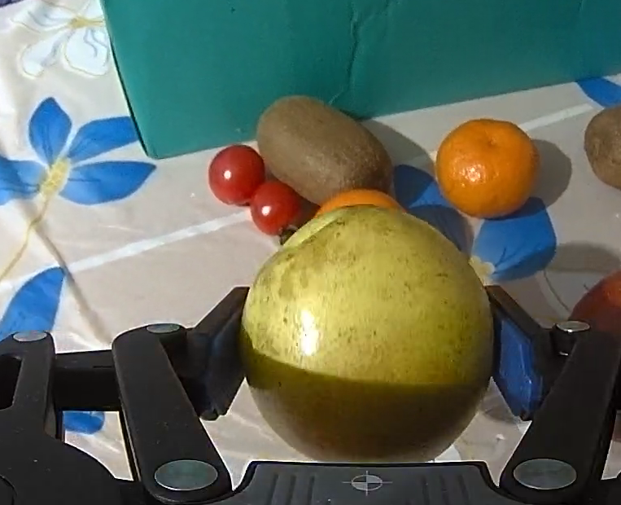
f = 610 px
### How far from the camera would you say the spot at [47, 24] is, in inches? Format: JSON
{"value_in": 14.7}

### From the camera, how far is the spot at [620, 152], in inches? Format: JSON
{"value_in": 9.6}

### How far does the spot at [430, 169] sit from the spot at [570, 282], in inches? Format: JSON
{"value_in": 3.4}

